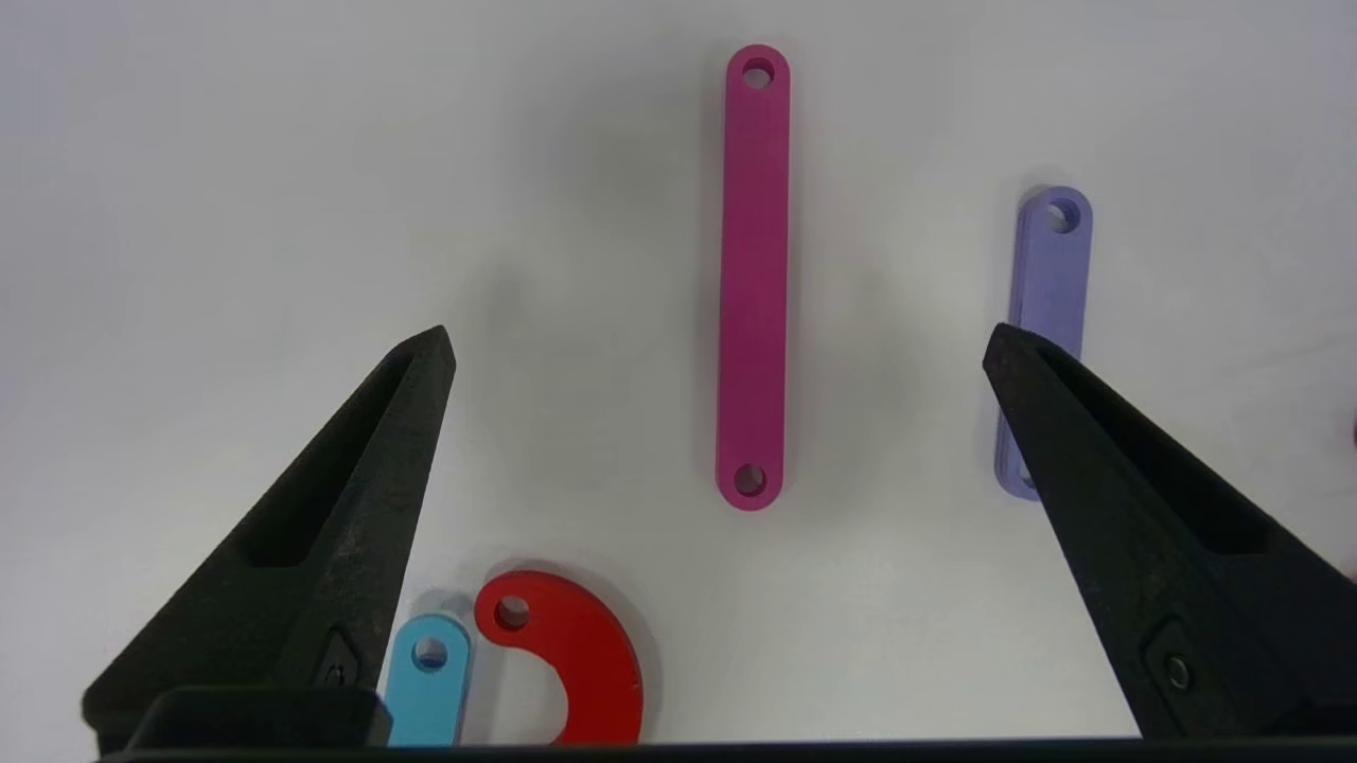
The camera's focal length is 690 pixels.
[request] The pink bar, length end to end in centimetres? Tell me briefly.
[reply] Roughly 12.8 centimeters at its longest.
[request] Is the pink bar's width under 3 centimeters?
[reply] Yes
